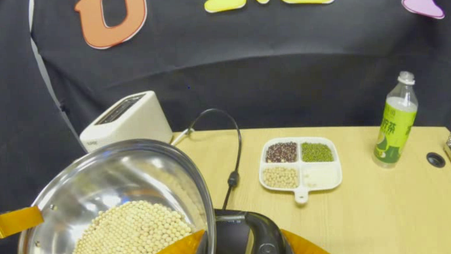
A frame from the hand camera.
Q: What's the actual width across the small divided dish? A rough figure will do.
A: The small divided dish: about 163 millimetres.
Q: How far apart are the green bottle at [402, 103] and the small divided dish at [318, 174] in real space, point to point? A rough figure will do.
A: My estimate is 221 millimetres.
